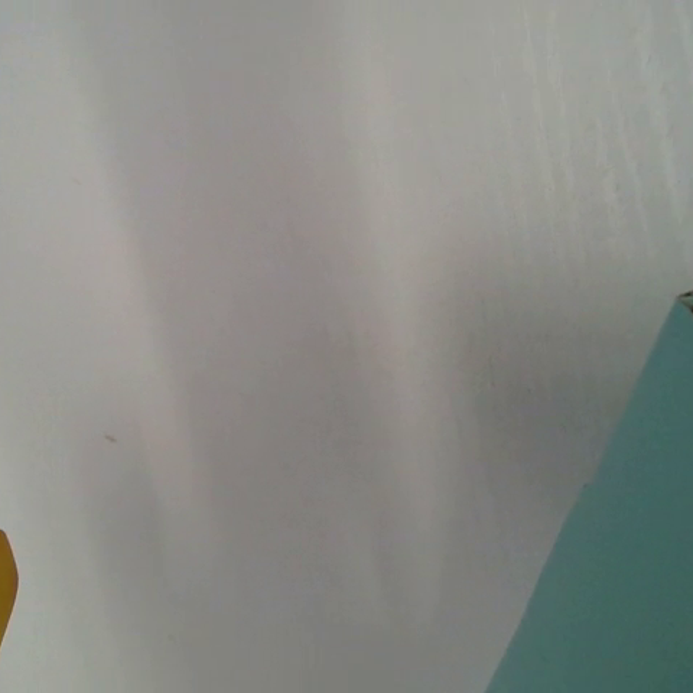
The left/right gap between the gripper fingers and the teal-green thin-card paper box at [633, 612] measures 1.9 in right.
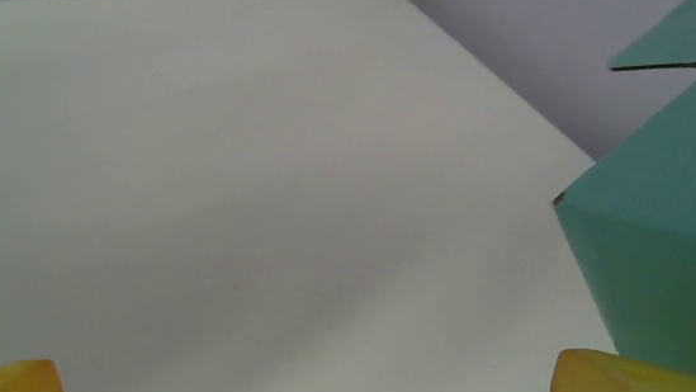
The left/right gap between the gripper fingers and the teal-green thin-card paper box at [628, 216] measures 2.5 in right.
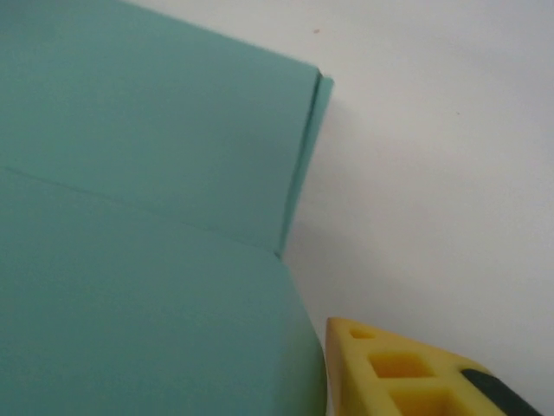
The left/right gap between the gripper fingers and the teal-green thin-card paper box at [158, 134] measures 2.2 in left.
